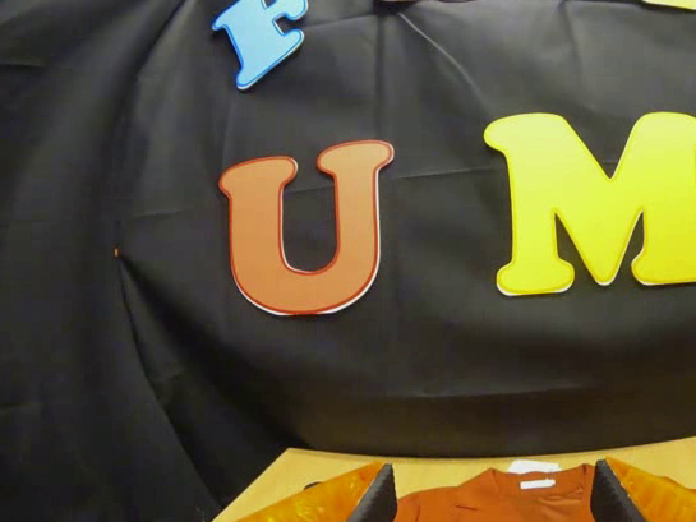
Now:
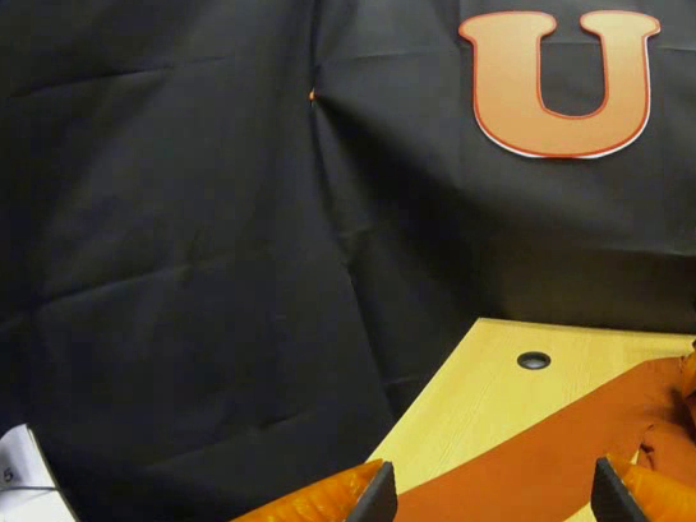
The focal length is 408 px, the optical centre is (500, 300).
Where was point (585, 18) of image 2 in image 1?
[322, 157]
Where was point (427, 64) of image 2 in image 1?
[196, 221]
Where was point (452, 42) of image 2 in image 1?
[216, 196]
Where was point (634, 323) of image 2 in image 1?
[413, 451]
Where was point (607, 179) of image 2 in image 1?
[351, 330]
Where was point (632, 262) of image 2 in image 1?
[387, 403]
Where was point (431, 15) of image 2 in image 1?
[200, 165]
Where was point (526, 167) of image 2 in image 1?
[280, 325]
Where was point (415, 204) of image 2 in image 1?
[204, 353]
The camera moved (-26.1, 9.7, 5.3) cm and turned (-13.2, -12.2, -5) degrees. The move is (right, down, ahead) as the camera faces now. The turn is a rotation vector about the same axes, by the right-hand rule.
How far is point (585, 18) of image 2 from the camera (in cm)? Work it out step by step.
In image 1: (322, 157)
Lens distortion: too large to triangulate
Estimated depth ~ 47.5 cm
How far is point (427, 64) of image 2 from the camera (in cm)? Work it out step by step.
In image 1: (196, 221)
Lens distortion: too large to triangulate
Estimated depth ~ 53.9 cm
